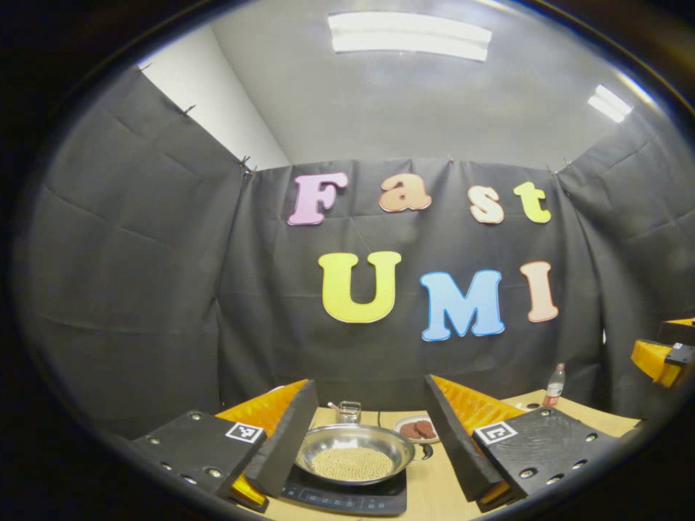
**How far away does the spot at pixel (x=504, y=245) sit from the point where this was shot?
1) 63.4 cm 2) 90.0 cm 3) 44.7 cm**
2

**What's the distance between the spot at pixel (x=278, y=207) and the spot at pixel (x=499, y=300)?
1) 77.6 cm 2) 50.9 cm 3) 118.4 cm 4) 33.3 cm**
3

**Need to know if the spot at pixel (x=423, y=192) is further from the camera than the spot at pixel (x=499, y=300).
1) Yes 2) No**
1

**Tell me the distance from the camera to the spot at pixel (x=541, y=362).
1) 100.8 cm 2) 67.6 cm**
2

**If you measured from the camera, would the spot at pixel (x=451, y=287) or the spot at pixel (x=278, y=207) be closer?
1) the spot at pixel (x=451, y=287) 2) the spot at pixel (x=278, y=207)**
1

